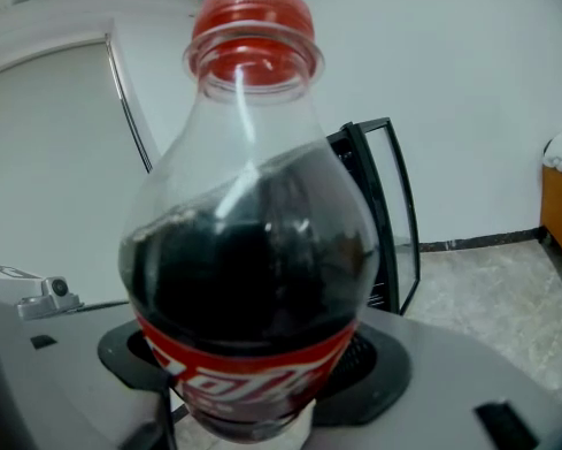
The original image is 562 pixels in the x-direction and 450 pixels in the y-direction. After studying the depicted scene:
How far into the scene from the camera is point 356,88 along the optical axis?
926 millimetres

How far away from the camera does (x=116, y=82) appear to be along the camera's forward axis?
636 mm

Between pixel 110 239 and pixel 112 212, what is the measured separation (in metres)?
0.15

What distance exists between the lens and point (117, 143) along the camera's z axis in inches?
27.42

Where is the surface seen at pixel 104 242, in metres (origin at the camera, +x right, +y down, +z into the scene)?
(-0.915, 0.109, 0.632)

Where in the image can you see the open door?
[392, 214]

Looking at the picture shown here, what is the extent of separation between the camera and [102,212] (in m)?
0.64

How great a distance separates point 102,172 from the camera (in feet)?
2.08

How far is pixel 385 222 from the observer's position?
2.289 feet

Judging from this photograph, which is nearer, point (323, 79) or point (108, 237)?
point (108, 237)

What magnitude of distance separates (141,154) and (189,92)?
51.8 centimetres

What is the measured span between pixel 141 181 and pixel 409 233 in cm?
164.5

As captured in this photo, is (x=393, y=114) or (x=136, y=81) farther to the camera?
(x=393, y=114)

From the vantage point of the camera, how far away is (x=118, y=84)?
2.129 ft

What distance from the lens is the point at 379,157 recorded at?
2.764 feet

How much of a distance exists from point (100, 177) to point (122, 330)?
3.603ft

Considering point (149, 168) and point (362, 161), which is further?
point (149, 168)

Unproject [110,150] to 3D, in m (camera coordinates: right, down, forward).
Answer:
(-0.977, -0.431, 0.666)
